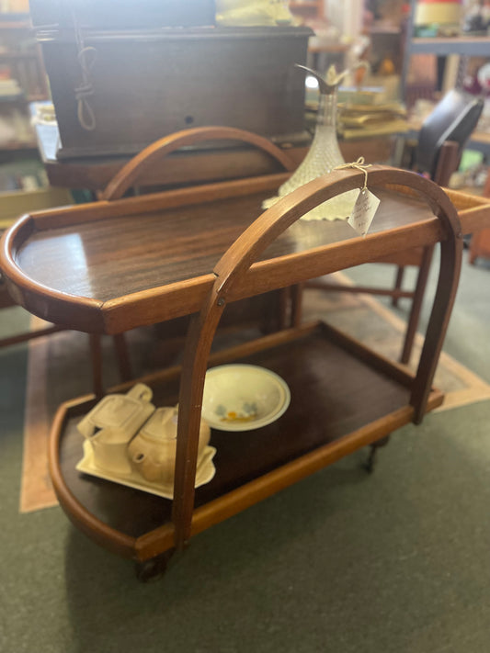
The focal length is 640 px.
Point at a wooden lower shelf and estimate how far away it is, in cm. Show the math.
Position in the image: (249, 458)
Edge pixels: (62, 505), (406, 373)
Size in pixels = sqrt((406 - 62)**2 + (505 - 373)**2) = 368 px
Actual size ~ 58.8 cm
Depth = focal length * actual size / size in pixels = 640 * 58.8 / 368 = 102.3 cm
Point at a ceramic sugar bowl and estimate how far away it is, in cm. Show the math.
Position in the image: (116, 427)
Edge pixels: (96, 466), (139, 383)
Size in pixels = sqrt((139 - 96)**2 + (466 - 383)**2) = 93 px
Actual size ~ 13.7 cm
Depth = focal length * actual size / size in pixels = 640 * 13.7 / 93 = 94.3 cm
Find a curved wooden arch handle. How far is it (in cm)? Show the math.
Position in the image: (242, 265)
Edge pixels: (173, 505), (432, 183)
Size in pixels = sqrt((432 - 173)**2 + (505 - 183)**2) = 413 px
Actual size ~ 47.9 cm
Depth = focal length * actual size / size in pixels = 640 * 47.9 / 413 = 74.2 cm
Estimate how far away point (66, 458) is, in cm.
97.5
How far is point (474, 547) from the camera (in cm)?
102.9
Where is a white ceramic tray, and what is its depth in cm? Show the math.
Position in the image: (142, 482)
Edge pixels: (76, 467), (212, 477)
Size in pixels = sqrt((212 - 76)**2 + (477 - 467)**2) = 136 px
Actual size ~ 19.9 cm
Depth = focal length * actual size / size in pixels = 640 * 19.9 / 136 = 93.6 cm
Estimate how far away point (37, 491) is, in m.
1.151
